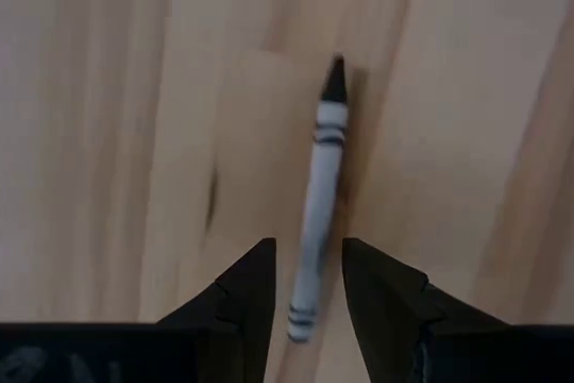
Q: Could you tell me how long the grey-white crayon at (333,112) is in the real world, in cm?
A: 10 cm
